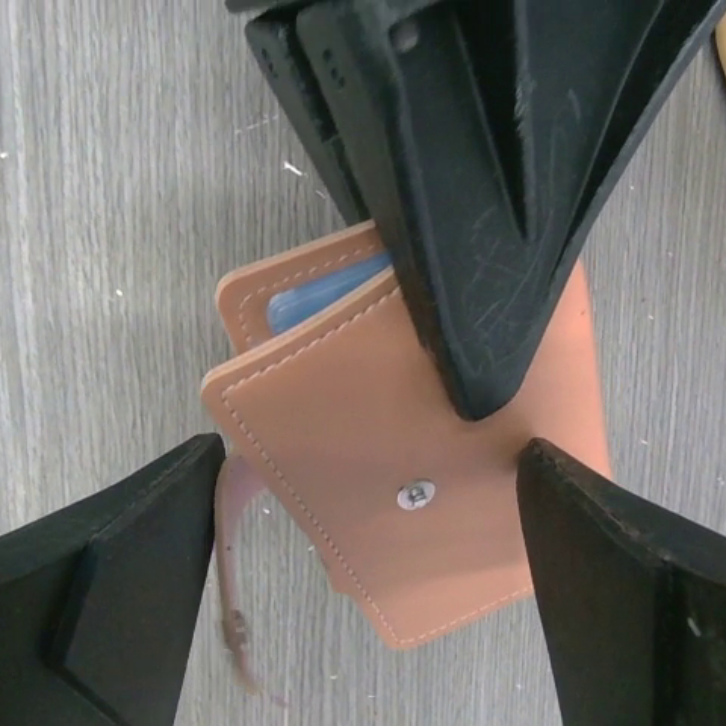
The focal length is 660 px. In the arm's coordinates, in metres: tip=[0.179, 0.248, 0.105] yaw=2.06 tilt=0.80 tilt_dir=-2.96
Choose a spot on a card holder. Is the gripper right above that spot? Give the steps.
Card holder: at (389, 475)
Spot straight below the gripper: (366, 450)
Gap right in the image ≈ 0.000 m
Gap up in the image ≈ -0.001 m
Image right, in the arm's axes = (cos(yaw), sin(yaw)) = (cos(2.06), sin(2.06)) = (-0.470, 0.883)
Image up, in the arm's axes = (-sin(yaw), cos(yaw)) = (-0.883, -0.470)
Move = gap right · image right + gap up · image up = 0.000 · (-0.470, 0.883) + (-0.001) · (-0.883, -0.470) = (0.001, 0.000) m
Goal = tip + move = (0.179, 0.248) + (0.001, 0.000) = (0.180, 0.248) m
Length of the move = √(0.001² + 0.000²) = 0.001 m
Lined up (within 0.02 m)? 0.001 < 0.02, so yes
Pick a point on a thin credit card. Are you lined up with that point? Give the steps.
Thin credit card: at (295, 303)
Spot straight below the gripper: (366, 450)
Gap right in the image ≈ -0.020 m
Gap up in the image ≈ 0.035 m
Image right, in the arm's axes = (cos(yaw), sin(yaw)) = (cos(2.06), sin(2.06)) = (-0.470, 0.883)
Image up, in the arm's axes = (-sin(yaw), cos(yaw)) = (-0.883, -0.470)
Move = gap right · image right + gap up · image up = -0.020 · (-0.470, 0.883) + 0.035 · (-0.883, -0.470) = (-0.022, -0.034) m
Goal = tip + move = (0.179, 0.248) + (-0.022, -0.034) = (0.157, 0.214) m
Length of the move = √((-0.022)² + (-0.034)²) = 0.040 m
Lined up (within 0.02 m)? 0.040 ≥ 0.02, so no
